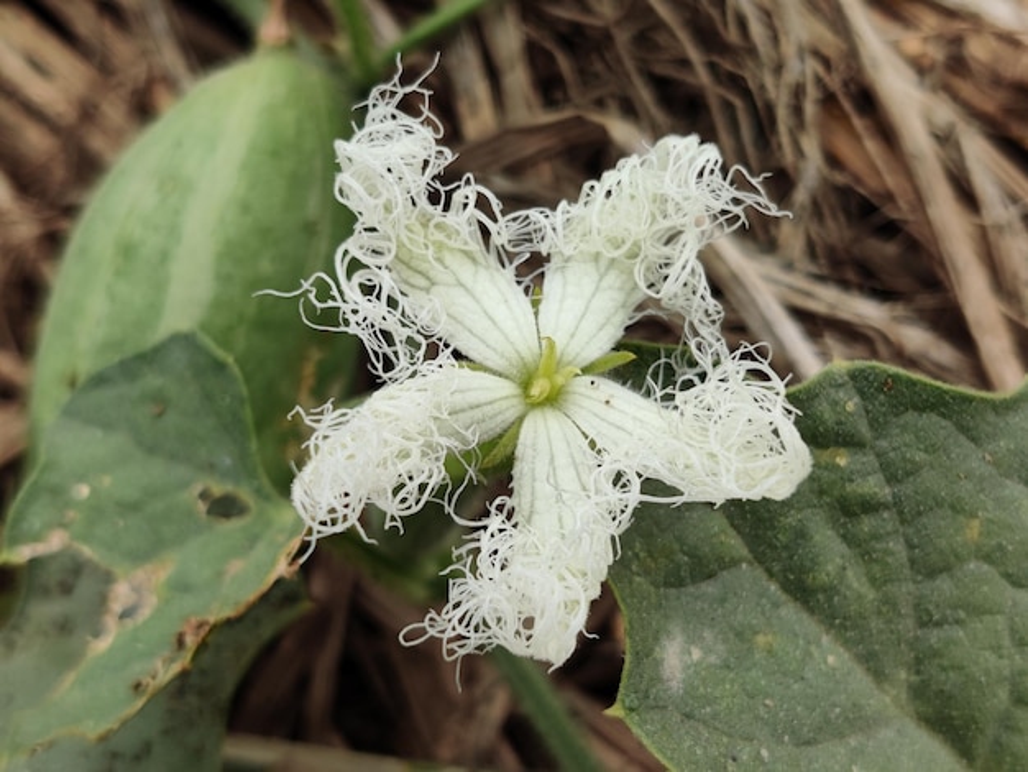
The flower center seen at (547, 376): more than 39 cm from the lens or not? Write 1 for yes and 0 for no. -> 0
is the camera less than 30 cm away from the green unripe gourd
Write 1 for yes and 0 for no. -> 1
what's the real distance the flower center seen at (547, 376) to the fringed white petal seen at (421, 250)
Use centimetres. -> 1.7 cm
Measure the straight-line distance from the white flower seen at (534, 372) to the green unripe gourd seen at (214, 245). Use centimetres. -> 4.7 cm
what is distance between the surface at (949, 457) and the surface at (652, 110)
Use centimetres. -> 7.2 cm
